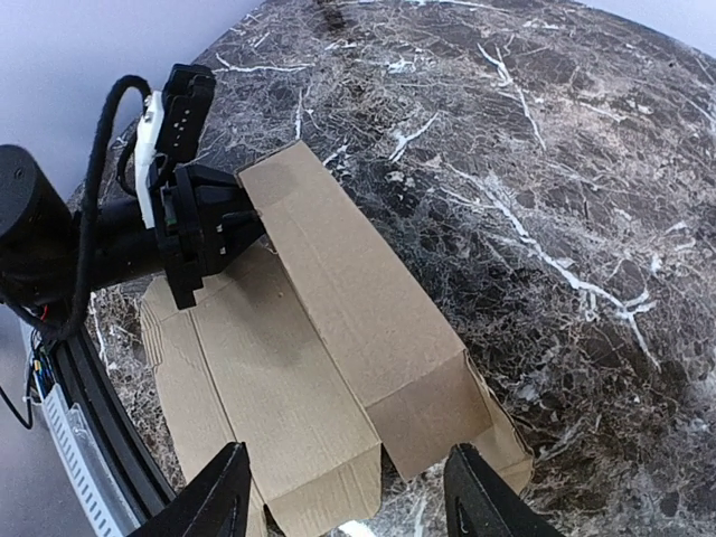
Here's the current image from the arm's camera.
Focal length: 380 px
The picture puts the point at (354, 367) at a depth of 6.0 inches.
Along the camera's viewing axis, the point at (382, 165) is 13.0 inches out.
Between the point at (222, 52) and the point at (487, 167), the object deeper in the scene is the point at (222, 52).
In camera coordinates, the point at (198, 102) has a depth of 7.0 inches.
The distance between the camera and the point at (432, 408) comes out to 5.7 inches.
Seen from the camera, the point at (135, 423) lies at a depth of 11.9 inches.
